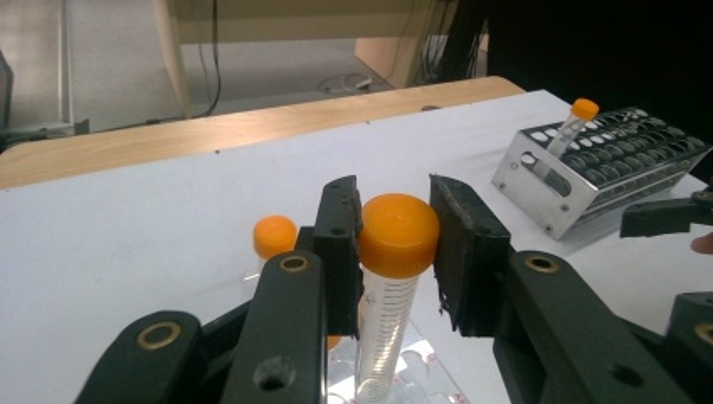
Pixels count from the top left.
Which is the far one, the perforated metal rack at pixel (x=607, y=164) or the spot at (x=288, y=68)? spot at (x=288, y=68)
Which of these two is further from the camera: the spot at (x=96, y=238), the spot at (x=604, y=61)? spot at (x=604, y=61)
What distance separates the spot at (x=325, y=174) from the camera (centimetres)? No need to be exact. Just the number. 40
